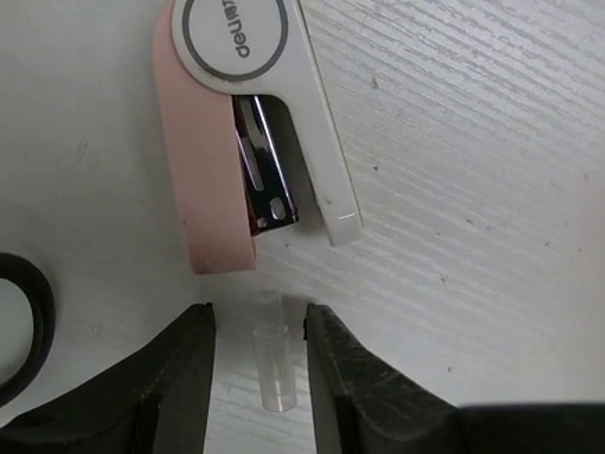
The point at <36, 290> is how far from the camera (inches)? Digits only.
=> 5
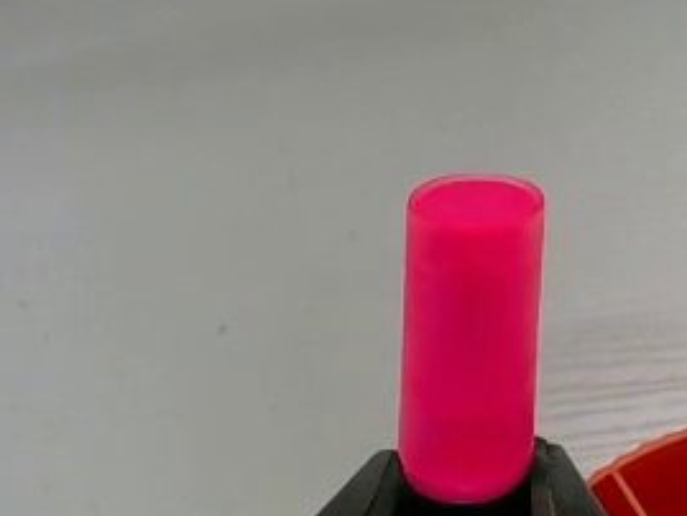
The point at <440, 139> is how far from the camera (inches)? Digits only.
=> 14
